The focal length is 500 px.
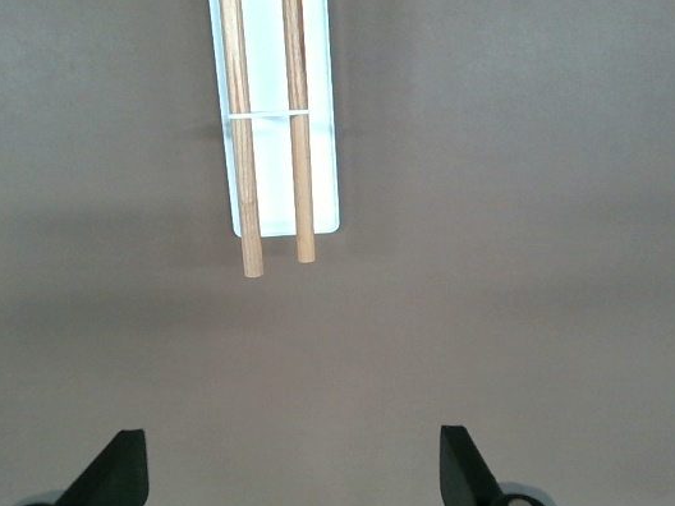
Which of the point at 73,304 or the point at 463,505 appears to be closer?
the point at 463,505

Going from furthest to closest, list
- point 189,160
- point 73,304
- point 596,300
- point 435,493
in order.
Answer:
point 435,493
point 596,300
point 73,304
point 189,160

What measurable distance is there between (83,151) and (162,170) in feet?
0.252

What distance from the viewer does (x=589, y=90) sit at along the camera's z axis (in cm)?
48.2

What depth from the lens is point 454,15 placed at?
1.501 feet

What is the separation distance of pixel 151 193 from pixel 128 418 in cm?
25.6

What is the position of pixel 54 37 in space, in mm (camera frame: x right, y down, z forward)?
(-258, -196, 441)

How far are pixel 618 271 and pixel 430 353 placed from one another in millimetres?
219

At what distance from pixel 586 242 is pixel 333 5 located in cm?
34.9

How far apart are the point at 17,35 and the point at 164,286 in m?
0.268

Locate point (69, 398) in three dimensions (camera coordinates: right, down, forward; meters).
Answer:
(-0.294, 0.159, 0.534)

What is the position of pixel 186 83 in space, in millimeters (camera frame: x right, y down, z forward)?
(-142, -159, 458)

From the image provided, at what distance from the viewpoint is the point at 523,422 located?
575 millimetres

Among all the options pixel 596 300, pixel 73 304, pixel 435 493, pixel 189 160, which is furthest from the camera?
pixel 435 493

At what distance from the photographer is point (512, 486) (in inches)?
23.57

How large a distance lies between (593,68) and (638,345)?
30.7 cm

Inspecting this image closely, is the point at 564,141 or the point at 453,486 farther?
the point at 564,141

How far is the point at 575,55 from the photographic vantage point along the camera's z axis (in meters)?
0.473

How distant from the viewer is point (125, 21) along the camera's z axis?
441mm

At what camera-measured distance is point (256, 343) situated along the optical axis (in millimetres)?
531

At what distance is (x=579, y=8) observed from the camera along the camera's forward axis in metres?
0.462

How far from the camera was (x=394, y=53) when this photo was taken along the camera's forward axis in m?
0.463

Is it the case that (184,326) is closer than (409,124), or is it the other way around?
(409,124)
